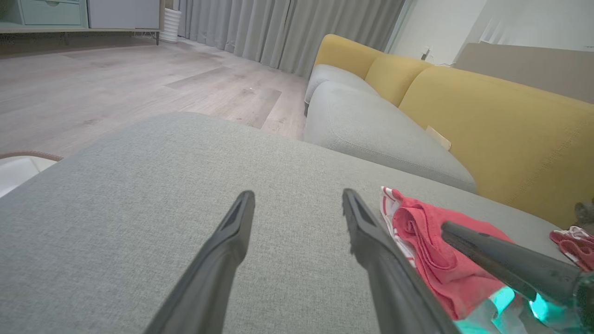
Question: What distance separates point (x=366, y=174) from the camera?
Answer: 42.1 centimetres

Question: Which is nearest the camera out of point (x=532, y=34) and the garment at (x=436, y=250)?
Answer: the garment at (x=436, y=250)

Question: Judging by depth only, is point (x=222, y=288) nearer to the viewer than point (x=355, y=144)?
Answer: yes

